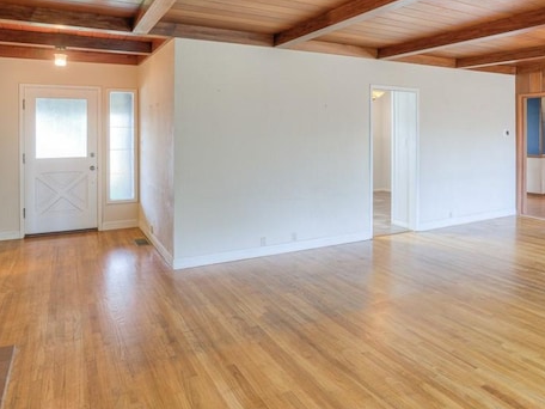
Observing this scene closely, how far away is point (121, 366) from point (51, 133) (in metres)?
4.80

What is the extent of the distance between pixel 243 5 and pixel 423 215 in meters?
4.31

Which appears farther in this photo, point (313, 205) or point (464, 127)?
point (464, 127)

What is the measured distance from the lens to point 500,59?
20.3 ft

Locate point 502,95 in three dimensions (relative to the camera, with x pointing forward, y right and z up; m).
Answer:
(7.28, 4.04, 1.92)

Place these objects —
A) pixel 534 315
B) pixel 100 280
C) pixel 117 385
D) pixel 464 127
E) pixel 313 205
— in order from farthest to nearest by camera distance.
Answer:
pixel 464 127 → pixel 313 205 → pixel 100 280 → pixel 534 315 → pixel 117 385

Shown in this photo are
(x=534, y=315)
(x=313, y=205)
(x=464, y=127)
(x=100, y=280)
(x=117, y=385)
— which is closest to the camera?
(x=117, y=385)

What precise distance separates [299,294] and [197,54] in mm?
2815

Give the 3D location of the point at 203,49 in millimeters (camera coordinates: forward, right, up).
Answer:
(4683, -768, 1736)

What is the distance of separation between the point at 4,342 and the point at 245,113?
322 centimetres

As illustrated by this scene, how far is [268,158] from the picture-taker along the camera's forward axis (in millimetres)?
5177

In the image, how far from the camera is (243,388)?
2512 millimetres

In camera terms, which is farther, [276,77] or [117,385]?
[276,77]

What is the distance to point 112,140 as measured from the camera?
264 inches

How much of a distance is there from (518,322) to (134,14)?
4396 millimetres

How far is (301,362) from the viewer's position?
2.78 meters

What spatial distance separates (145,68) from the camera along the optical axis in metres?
6.11

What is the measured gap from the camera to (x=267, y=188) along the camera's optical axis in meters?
5.21

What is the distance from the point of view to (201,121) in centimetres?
475

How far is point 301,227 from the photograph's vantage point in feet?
18.1

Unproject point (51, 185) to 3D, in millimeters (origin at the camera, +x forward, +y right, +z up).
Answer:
(6427, -3317, 286)

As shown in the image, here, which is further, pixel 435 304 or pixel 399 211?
pixel 399 211

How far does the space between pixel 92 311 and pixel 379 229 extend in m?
4.51
